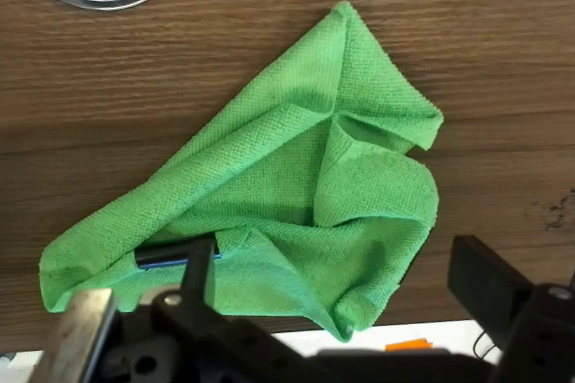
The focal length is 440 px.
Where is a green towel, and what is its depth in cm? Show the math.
Location: (261, 182)
Edge pixels: (187, 142), (350, 338)
Size in the image = √((350 - 187)² + (338 - 142)²) = 255 px
Physical size ≈ 15.7 cm
Depth = focal length · physical size / size in the image = 440 · 15.7 / 255 = 27.1 cm
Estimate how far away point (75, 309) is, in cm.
10.6
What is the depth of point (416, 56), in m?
0.245
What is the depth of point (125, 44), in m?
0.228
